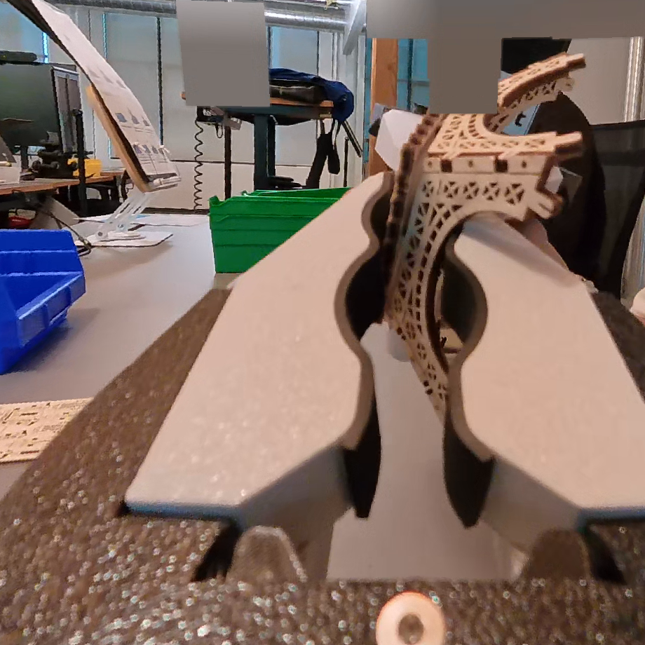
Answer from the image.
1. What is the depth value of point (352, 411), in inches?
3.1 in or so.
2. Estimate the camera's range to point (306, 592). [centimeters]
Depth: 5.8 cm.
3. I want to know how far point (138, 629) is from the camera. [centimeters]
Approximately 5.8 cm.
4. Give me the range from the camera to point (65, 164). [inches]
Somewhere near 184.7 in.
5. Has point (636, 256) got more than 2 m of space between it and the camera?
yes
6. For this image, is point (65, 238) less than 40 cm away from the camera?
no
